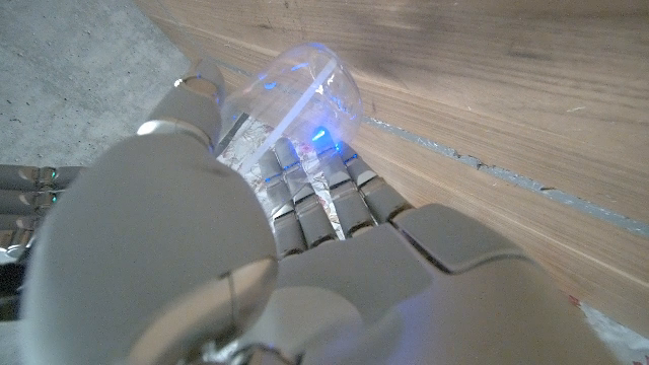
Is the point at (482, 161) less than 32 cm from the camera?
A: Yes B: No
A
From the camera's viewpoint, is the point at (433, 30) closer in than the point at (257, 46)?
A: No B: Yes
B
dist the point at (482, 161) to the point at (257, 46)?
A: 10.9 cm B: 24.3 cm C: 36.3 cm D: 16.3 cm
C
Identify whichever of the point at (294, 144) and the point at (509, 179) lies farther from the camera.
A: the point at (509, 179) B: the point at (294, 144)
A
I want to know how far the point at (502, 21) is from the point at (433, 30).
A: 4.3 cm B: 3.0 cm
A
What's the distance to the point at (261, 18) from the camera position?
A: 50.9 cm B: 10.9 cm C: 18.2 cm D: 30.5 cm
D
